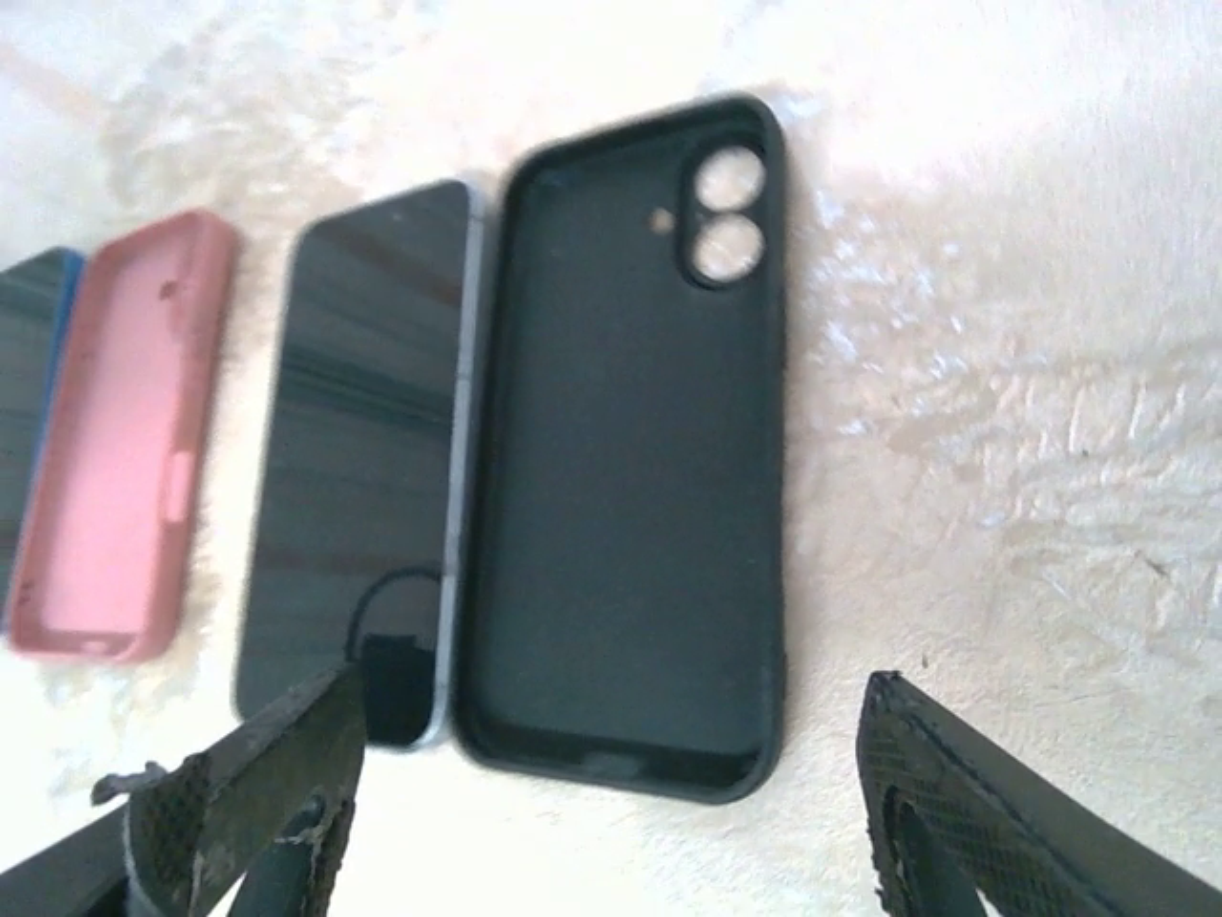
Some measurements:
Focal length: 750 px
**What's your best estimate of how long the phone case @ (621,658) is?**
152 millimetres

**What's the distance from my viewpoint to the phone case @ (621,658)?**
156 millimetres

